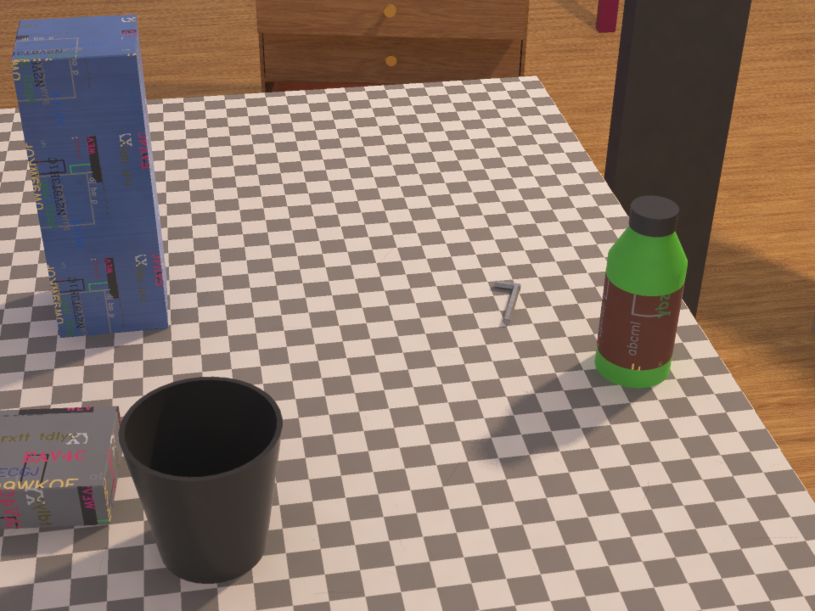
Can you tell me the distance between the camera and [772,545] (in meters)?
0.702

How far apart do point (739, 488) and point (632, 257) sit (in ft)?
0.511

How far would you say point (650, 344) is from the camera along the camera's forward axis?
2.629ft

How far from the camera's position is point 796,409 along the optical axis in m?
2.277

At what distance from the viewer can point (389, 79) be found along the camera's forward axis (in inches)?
108.26

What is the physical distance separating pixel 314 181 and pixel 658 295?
1.238ft

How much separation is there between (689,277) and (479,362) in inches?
62.85

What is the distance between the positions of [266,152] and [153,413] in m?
0.468

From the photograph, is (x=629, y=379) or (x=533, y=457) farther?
(x=629, y=379)

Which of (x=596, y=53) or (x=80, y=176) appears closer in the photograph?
(x=80, y=176)

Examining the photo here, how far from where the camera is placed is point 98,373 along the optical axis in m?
0.827

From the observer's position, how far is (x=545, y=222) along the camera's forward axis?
100.1cm

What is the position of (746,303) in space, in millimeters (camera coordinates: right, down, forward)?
(708, -4, 2567)

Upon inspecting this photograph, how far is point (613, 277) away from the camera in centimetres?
78.9

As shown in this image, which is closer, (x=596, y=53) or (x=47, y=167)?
(x=47, y=167)

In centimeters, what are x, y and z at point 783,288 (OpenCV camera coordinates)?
(79.9, -3.5, 261.4)

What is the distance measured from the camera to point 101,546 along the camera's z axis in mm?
694
